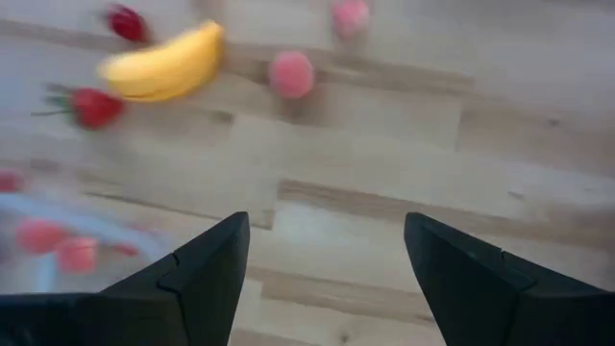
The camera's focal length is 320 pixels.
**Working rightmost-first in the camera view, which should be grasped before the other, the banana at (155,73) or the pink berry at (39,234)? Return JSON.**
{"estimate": "the banana"}

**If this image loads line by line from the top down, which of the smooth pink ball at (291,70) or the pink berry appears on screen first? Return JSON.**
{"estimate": "the smooth pink ball"}

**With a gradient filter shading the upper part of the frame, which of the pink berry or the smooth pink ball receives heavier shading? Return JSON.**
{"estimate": "the smooth pink ball"}

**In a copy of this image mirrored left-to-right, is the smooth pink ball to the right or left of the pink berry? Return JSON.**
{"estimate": "left"}

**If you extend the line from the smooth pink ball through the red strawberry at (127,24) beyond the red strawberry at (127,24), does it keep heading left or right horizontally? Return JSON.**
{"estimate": "left"}

